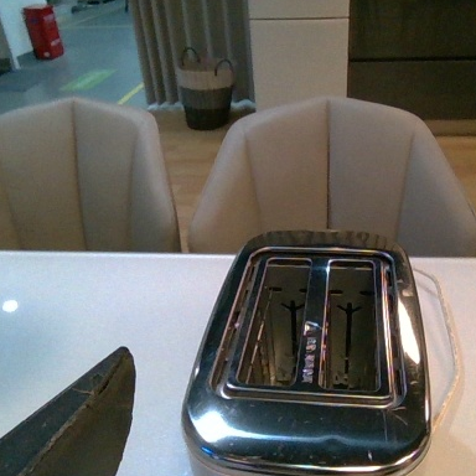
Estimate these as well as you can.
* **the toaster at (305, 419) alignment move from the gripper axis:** left 3mm / down 157mm
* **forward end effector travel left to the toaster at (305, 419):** 127mm
